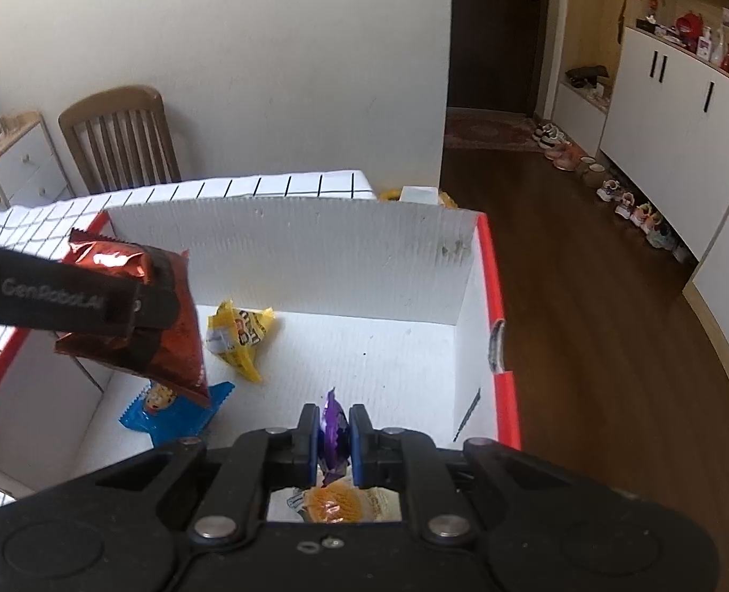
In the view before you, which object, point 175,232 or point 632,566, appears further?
point 175,232

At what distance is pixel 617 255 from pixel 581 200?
17.37 inches

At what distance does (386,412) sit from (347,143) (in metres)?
1.04

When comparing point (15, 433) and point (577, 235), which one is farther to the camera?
point (577, 235)

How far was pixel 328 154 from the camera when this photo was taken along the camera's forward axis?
3.835ft

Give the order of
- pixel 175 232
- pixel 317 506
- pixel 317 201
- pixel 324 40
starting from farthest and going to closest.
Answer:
1. pixel 324 40
2. pixel 175 232
3. pixel 317 201
4. pixel 317 506

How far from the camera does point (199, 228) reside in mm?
266

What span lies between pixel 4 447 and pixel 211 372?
166mm

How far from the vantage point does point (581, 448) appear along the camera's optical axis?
3.143 feet

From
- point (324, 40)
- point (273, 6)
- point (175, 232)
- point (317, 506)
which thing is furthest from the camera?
point (324, 40)

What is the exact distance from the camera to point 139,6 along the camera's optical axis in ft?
2.42

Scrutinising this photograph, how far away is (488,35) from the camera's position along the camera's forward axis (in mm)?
2154

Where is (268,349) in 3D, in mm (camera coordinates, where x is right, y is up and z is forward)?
(-73, -41, 296)

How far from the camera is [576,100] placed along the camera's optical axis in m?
2.08

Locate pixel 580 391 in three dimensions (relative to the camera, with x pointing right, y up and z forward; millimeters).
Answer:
(686, -287, 1092)

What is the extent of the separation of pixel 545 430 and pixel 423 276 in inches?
37.62

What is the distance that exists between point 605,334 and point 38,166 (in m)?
2.02

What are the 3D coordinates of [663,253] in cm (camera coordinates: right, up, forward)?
(151.4, 24.1, 157.5)

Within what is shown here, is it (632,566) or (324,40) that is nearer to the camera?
(632,566)

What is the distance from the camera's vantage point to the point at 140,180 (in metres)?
1.08

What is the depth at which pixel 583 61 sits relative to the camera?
6.808 feet

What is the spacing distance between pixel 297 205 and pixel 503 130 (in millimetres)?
2562

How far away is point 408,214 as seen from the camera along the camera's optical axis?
0.24 metres
